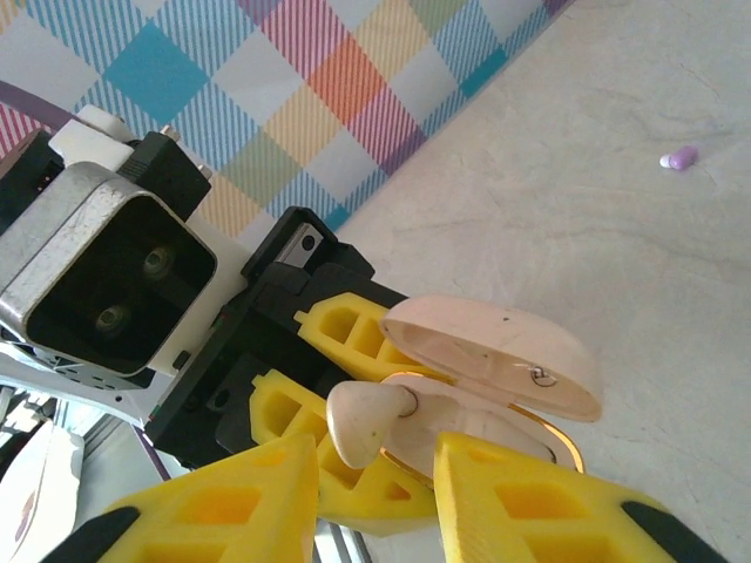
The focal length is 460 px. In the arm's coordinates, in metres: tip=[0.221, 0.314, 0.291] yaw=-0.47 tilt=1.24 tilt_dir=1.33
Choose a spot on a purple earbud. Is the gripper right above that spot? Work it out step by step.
Purple earbud: at (681, 156)
Where the gripper would land: (411, 475)
Gap right in the picture ≈ 0.143 m
Gap up in the picture ≈ 0.305 m
Picture right, in the arm's axes = (cos(yaw), sin(yaw)) = (cos(-0.47), sin(-0.47)) = (0.892, -0.453)
Picture up, in the arm's axes = (-sin(yaw), cos(yaw)) = (0.453, 0.892)
Move = gap right * picture right + gap up * picture up = 0.143 * (0.892, -0.453) + 0.305 * (0.453, 0.892) = (0.266, 0.207) m
New position = tip + move = (0.221, 0.314) + (0.266, 0.207) = (0.487, 0.521) m
Distance to move = sqrt(0.266^2 + 0.207^2) = 0.337 m
Lined up (within 0.02 m)? 0.337 >= 0.02, so no
